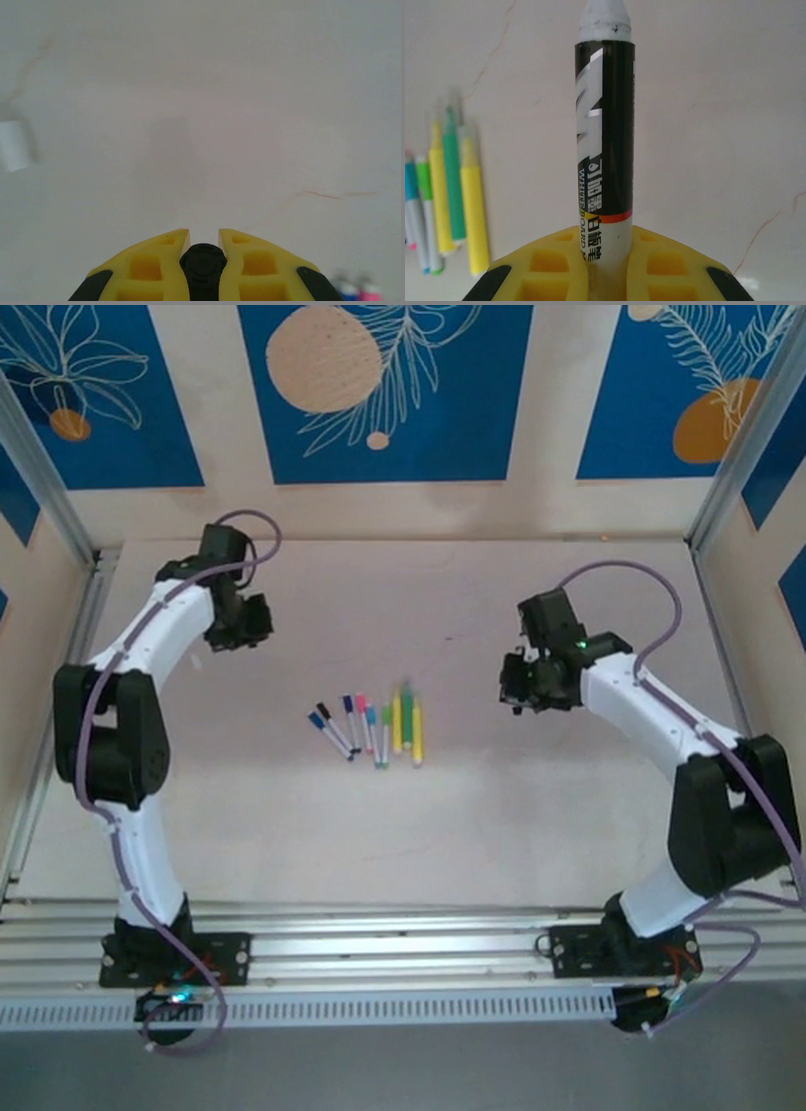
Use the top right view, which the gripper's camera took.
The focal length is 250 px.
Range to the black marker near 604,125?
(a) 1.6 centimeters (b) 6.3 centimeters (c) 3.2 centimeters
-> b
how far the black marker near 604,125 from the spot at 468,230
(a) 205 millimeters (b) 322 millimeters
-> a
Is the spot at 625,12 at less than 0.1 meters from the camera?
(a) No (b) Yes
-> b
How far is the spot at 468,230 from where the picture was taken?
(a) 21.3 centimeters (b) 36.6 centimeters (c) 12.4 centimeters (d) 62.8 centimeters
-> a
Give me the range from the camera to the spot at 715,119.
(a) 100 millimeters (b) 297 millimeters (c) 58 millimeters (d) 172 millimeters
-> d
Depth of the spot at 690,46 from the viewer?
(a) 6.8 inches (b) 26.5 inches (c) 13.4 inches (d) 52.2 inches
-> a
